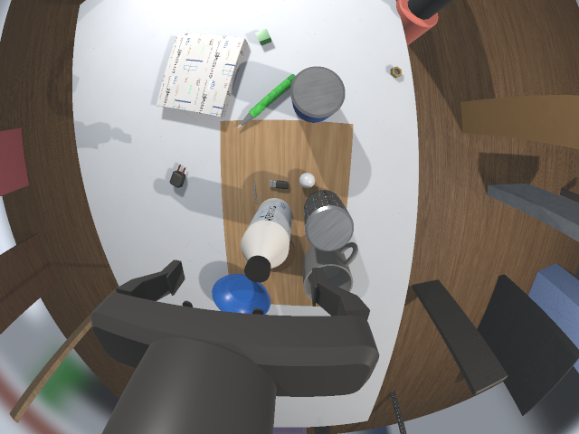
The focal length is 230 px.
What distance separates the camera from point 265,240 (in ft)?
0.95

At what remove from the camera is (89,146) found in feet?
1.34

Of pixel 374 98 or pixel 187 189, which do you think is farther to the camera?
pixel 187 189

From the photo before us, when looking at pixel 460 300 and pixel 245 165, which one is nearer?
pixel 245 165

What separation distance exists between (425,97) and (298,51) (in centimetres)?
121.9

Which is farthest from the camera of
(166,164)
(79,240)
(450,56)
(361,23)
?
(79,240)

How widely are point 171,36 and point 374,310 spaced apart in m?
0.78

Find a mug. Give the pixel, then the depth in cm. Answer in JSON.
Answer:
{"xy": [331, 272], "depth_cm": 48.3}

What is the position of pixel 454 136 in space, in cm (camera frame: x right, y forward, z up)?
(108.4, 118.9, 52.6)

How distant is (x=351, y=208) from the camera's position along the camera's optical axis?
0.44m

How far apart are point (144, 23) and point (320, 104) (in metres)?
0.46

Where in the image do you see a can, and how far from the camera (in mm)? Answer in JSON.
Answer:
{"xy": [327, 221], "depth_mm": 332}

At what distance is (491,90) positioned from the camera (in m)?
1.03

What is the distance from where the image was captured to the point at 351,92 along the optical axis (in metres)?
0.36

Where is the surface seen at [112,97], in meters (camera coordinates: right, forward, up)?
(-0.405, 0.371, 0.275)

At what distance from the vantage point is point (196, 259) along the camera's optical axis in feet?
1.62

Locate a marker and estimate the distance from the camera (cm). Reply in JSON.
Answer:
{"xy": [268, 99], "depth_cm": 36.2}

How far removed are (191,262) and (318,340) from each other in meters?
0.49

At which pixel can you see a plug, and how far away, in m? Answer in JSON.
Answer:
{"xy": [279, 183], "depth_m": 0.418}

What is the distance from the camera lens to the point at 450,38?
3.114ft

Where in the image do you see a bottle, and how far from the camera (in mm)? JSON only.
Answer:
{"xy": [267, 239], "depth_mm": 291}

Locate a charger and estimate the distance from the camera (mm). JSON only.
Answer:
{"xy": [178, 177], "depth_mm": 410}

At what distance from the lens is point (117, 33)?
314 mm
